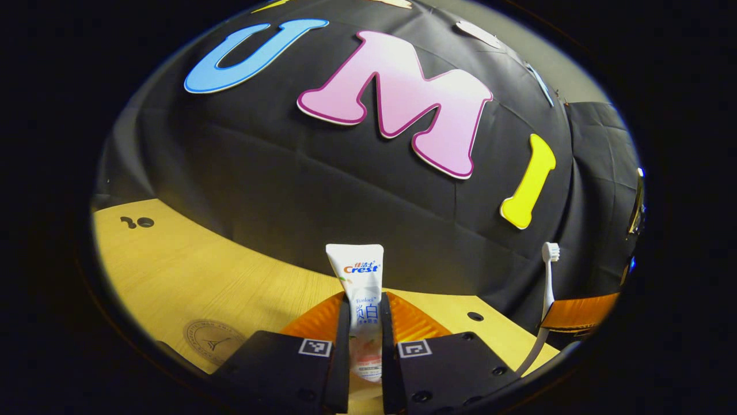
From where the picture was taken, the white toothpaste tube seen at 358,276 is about 115 mm away.
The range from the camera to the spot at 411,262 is 385 mm.
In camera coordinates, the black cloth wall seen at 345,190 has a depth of 313 mm.
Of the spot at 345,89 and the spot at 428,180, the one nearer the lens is the spot at 345,89.
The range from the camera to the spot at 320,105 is 250 mm.
